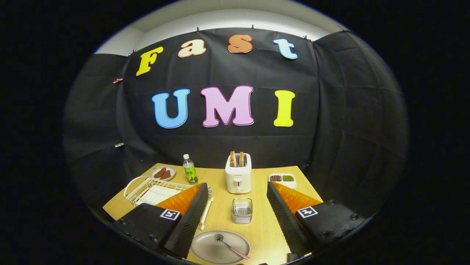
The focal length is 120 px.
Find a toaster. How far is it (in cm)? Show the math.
Pixel: (238, 173)
Edges: (226, 173), (251, 173)
Apparent size = 251 - 226 = 25 px
Actual size ≈ 10.9 cm
Distance = focal length · actual size / apparent size = 120 · 10.9 / 25 = 52.3 cm
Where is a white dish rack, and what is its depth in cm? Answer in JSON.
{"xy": [152, 191], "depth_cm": 46.4}
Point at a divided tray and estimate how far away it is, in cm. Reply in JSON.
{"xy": [282, 178], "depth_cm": 62.2}
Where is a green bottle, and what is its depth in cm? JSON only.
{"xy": [190, 169], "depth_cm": 57.0}
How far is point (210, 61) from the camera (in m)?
0.668
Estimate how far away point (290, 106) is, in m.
0.794
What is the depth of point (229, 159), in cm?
62.1
